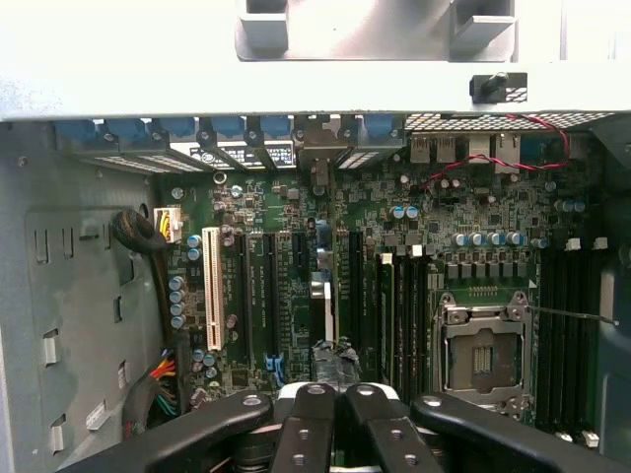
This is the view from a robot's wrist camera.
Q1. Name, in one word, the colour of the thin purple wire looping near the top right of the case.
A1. Red.

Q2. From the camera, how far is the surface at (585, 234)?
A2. ~285 millimetres

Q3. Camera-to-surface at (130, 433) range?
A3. ~216 millimetres

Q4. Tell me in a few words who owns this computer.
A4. Can't tell from the photo.

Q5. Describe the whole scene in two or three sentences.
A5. A camera looks down into an open metal computer case with a circuit board full of slots, connectors and small components. A black gripper reaches in from the bottom of the view, and bundled cables run along the left side. A processor socket with a metal frame sits on the right, between rows of memory slots.

